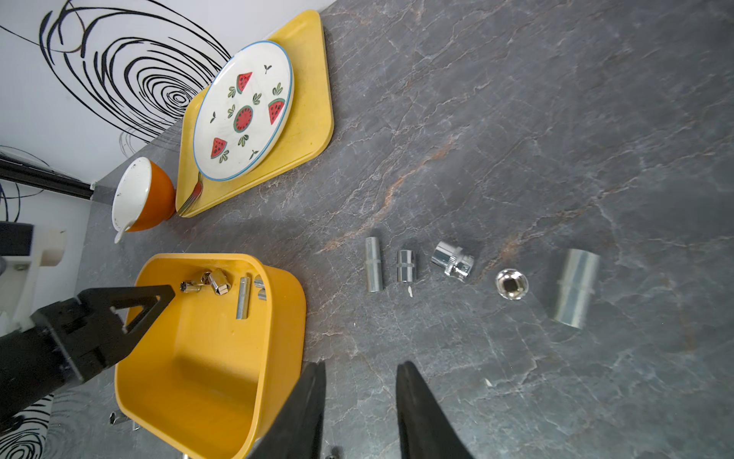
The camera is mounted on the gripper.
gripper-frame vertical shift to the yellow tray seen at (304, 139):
Up by 3.7 centimetres
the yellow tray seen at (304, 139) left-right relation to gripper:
Left
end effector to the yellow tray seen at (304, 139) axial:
27.5 centimetres
